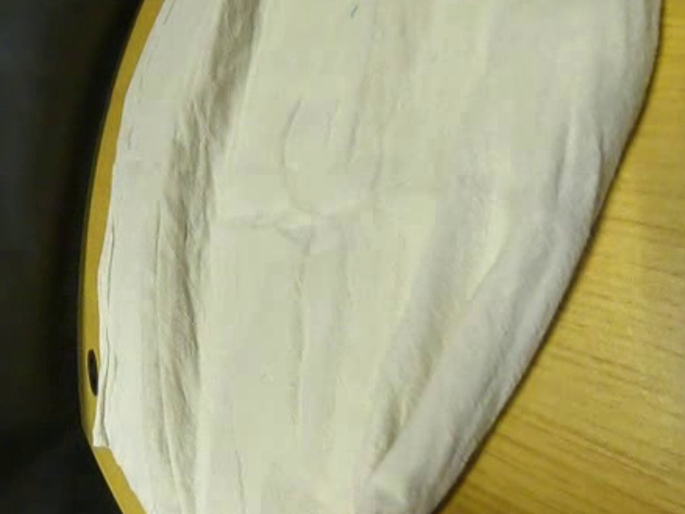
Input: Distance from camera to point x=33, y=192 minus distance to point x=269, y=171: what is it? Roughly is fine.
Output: Around 34cm deeper.
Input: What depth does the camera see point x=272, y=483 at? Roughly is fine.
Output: About 17cm from the camera.
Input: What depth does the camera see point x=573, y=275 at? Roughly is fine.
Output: 10cm, roughly.
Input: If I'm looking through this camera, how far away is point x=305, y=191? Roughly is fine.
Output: Approximately 17cm.
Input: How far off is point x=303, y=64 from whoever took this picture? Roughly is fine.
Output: Depth: 18cm.
